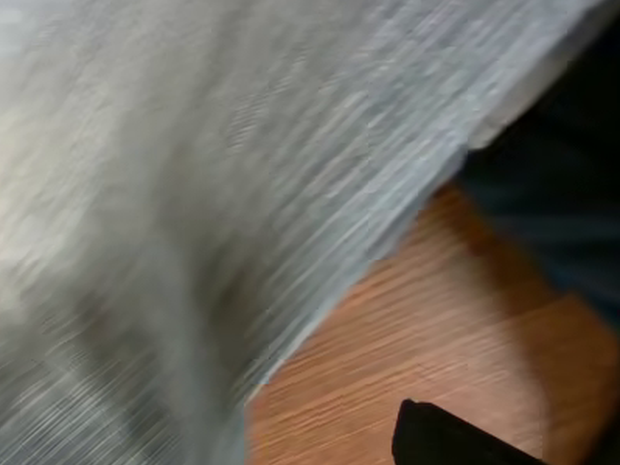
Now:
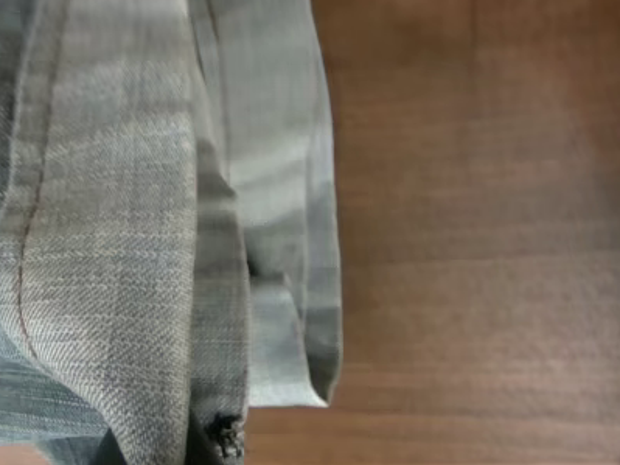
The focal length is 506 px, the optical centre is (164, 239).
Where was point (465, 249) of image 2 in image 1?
[303, 395]
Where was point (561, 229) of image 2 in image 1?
[376, 350]
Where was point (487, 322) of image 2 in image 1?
[354, 453]
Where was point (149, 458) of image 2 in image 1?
on the gripper
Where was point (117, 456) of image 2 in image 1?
on the gripper
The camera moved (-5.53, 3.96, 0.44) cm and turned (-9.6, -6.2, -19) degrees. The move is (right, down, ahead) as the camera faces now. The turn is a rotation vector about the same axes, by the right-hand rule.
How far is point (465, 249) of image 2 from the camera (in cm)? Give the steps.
Match in image 1: (303, 395)
Lens distortion: small
Without the rotation = (303, 395) rotated by (9.6, 6.2, 19) degrees = (311, 355)
Disparity in x = 311 − 465 = -154 px
Pixels from centre = 311 − 164 = 147 px
Depth = (focal length × move right − pixels from centre × move ahead) / disparity = (506 × (-5.53) − 147 × 0.44) / (-154) = (-2798.18 − 64.68) / (-154) = -2862.86 / (-154) = 18.6 cm
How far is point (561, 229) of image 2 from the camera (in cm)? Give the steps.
Match in image 1: (376, 350)
Lens distortion: small
Without the rotation = (376, 350) rotated by (9.6, 6.2, 19) degrees = (399, 340)
Disparity in x = 399 − 561 = -162 px
Pixels from centre = 399 − 164 = 235 px
Depth = (focal length × move right − pixels from centre × move ahead) / disparity = (506 × (-5.53) − 235 × 0.44) / (-162) = (-2798.18 − 103.4) / (-162) = -2901.58 / (-162) = 17.9 cm
